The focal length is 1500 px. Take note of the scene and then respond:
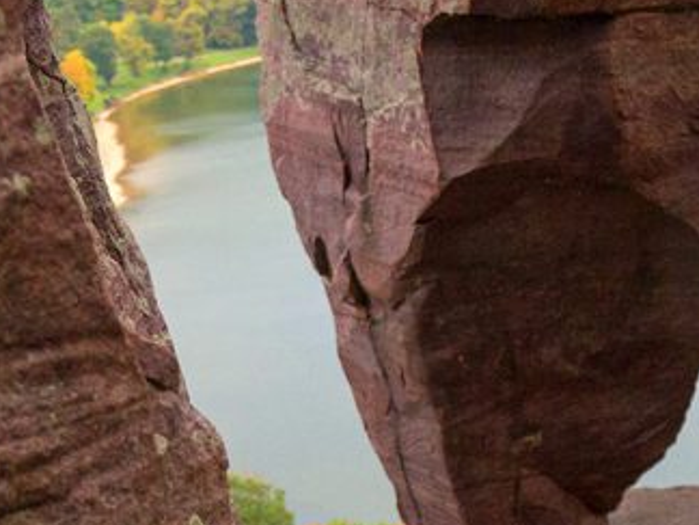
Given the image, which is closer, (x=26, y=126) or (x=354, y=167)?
(x=26, y=126)

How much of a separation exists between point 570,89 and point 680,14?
520mm

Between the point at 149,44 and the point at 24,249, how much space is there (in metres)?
14.3

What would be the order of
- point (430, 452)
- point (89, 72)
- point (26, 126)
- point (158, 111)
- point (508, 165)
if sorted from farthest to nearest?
point (158, 111) → point (89, 72) → point (430, 452) → point (508, 165) → point (26, 126)

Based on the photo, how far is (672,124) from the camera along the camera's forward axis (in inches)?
223

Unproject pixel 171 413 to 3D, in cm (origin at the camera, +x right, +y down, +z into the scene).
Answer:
(-27, 23, 232)

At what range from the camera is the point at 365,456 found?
1483cm

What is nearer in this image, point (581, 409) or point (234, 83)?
point (581, 409)

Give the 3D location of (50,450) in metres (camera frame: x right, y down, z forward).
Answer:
(-0.42, 0.27, 2.14)

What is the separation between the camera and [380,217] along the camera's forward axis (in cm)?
588

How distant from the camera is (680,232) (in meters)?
6.02

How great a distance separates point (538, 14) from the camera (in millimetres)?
5262

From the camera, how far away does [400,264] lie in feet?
19.2

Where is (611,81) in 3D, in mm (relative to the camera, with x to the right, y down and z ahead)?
(954, -659, 5441)

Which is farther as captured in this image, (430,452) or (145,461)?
(430,452)

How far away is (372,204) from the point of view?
19.4ft

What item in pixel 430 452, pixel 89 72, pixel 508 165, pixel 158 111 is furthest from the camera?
pixel 158 111

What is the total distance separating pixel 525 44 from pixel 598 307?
1319 mm

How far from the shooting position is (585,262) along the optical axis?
238 inches

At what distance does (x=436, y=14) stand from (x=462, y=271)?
1.14m

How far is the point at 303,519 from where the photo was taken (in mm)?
14160

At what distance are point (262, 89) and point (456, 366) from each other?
1.53 m

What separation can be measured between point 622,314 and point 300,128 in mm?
1552
